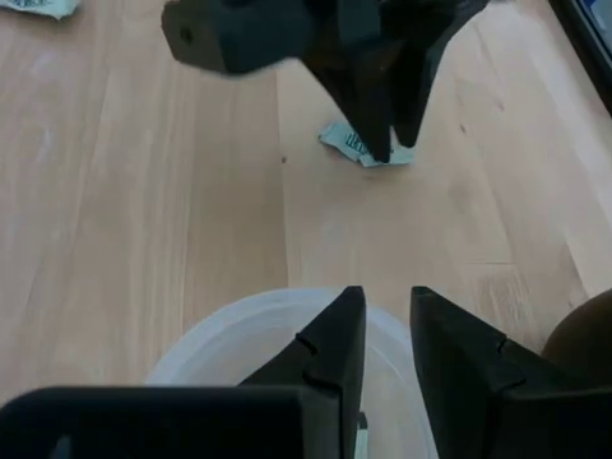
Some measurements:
For my depth test, please say which of point 552,29 and point 70,218 is the farther object.
point 552,29
what depth is point 115,384 at
(in cm) Number only.
16.8
So which is further, point 416,318 or point 531,328?
point 531,328
Estimate the distance from the camera to point 284,205. (in cm) Number only.
22.4
dist point 70,218 to point 284,205, in cm? Number only.
9.8
